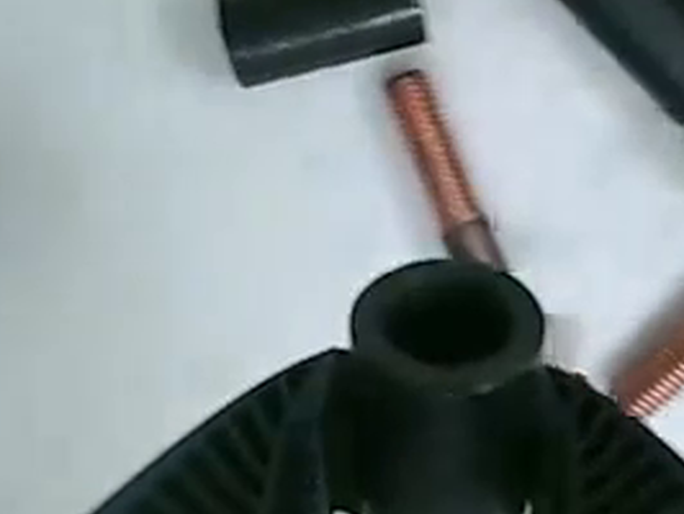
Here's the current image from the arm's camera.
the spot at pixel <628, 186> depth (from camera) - 0.20 m.
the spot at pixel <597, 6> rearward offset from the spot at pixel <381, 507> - 0.06 m.
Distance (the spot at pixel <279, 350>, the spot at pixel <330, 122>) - 0.04 m.
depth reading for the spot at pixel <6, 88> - 0.21 m.
